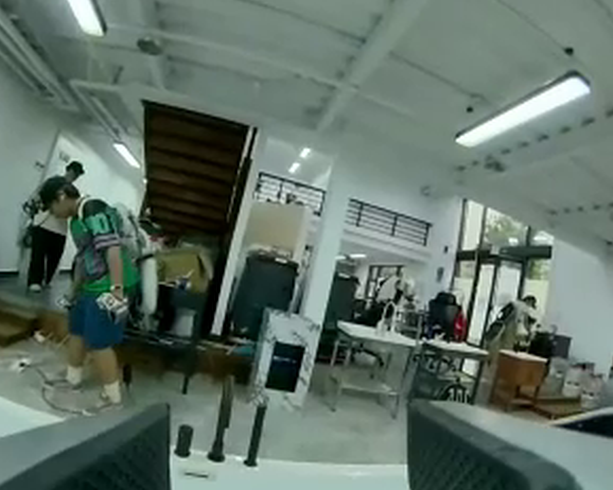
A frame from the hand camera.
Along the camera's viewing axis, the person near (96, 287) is 5.6 ft out.
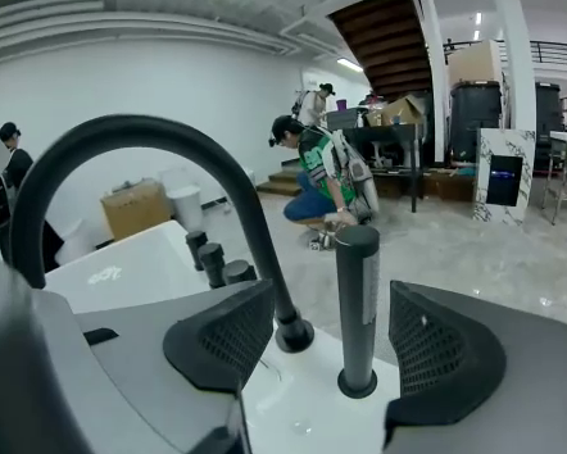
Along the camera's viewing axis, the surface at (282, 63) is 10.2 ft out.
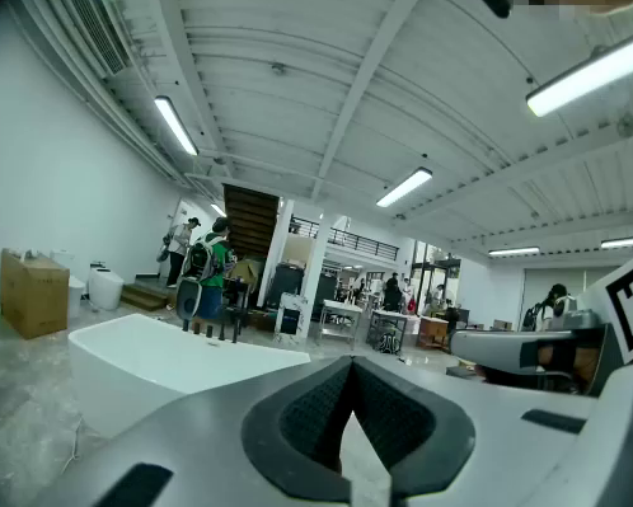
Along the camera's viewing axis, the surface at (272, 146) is 9.0 ft out.
